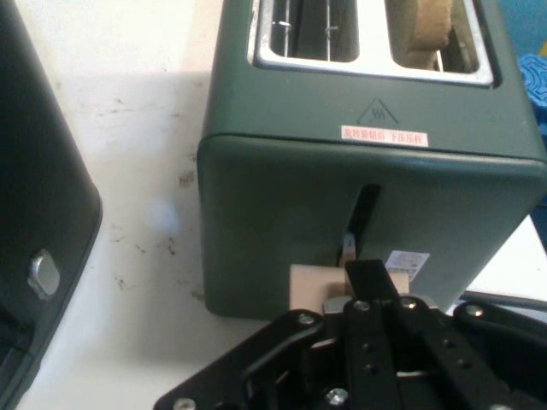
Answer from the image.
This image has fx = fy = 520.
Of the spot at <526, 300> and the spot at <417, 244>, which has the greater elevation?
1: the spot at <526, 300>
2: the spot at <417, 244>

2

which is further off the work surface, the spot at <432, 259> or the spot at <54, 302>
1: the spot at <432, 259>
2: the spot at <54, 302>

1

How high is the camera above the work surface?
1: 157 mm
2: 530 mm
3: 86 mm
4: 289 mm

4

